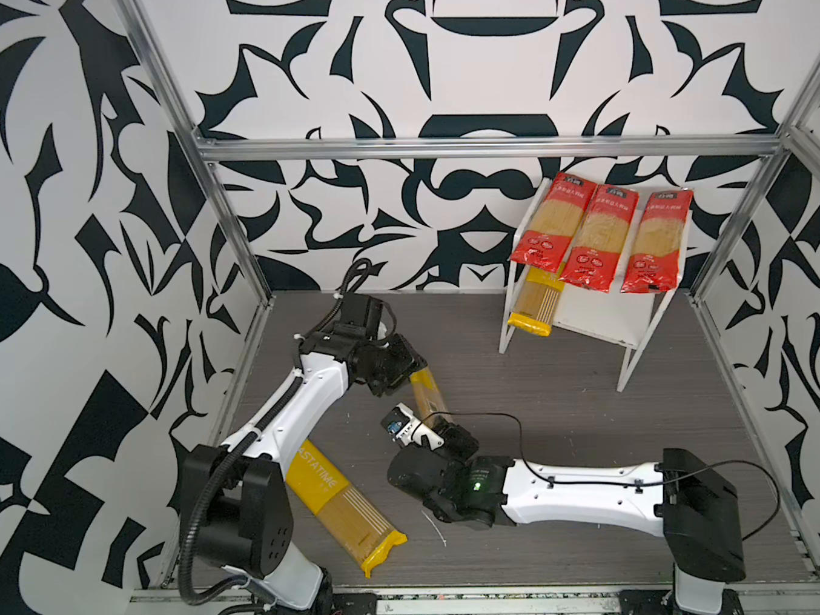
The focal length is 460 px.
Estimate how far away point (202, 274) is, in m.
1.008
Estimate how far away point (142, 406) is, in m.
0.819
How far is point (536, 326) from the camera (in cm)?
93.1
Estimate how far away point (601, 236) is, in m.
0.832
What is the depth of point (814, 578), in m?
0.818
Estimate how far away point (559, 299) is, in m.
0.999
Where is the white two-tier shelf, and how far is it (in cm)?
(539, 301), 97.1 cm
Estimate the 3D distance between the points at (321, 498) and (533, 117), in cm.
85.9
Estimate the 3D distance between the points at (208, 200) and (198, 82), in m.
0.247
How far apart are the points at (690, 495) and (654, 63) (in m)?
0.778
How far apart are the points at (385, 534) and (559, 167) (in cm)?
83.8
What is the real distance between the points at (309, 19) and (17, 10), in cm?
39.0
